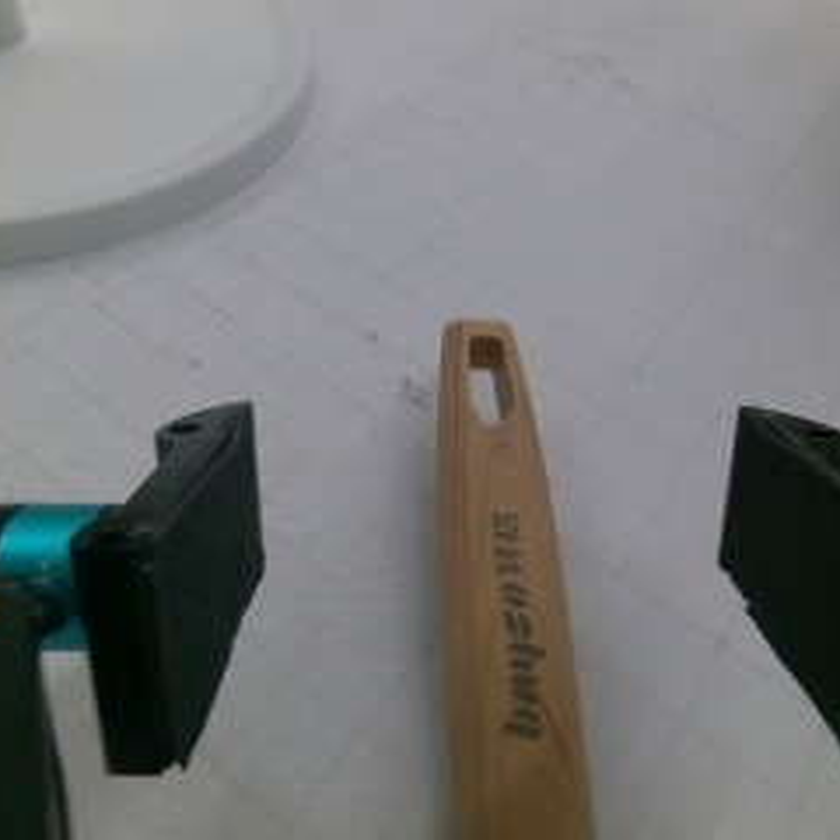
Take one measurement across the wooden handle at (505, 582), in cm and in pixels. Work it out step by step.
Actual span ≈ 2.2 cm
Edge pixels: (441, 588), (563, 577)
Span in the image = √((563 − 441)² + (588 − 577)²) = 122 px
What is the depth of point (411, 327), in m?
0.202
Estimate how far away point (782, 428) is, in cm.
9.4
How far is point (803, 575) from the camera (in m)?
0.087
